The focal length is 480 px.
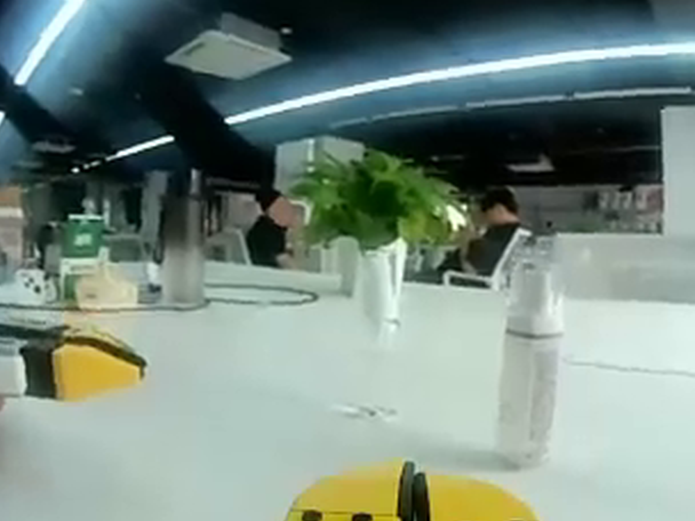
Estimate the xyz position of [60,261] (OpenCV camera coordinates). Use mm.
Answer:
(-532, 9, 782)

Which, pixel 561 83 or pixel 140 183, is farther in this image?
pixel 140 183

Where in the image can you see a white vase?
(380, 270)

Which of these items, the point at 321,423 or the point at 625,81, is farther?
the point at 625,81

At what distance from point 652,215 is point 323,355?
5474 millimetres

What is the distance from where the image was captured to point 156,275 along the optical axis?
1.191 metres

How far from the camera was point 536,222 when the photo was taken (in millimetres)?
5257

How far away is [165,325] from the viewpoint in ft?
2.123

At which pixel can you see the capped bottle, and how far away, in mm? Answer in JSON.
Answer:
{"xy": [531, 364], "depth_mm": 256}

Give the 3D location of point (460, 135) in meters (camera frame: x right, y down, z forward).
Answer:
(1.305, -1.463, 5.455)

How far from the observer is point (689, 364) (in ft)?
1.417

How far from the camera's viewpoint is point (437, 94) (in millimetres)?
4791

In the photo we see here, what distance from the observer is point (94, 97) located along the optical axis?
4.920 metres

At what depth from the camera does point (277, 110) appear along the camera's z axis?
17.332ft

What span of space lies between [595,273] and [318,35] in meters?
3.418

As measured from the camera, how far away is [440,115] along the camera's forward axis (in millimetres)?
5312

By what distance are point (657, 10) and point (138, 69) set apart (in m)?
4.684

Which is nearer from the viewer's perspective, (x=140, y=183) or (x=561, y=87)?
(x=561, y=87)

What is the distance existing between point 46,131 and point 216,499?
6.248 metres
